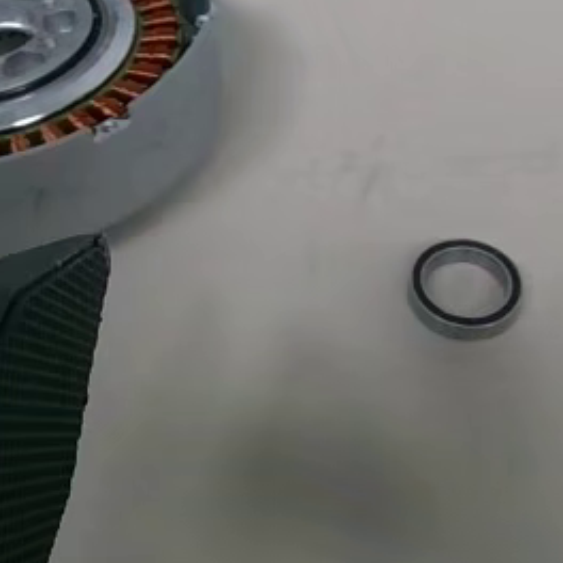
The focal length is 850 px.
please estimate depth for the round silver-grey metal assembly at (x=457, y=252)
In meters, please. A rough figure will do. Around 0.15 m
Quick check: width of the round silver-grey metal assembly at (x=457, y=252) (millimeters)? Around 19 mm
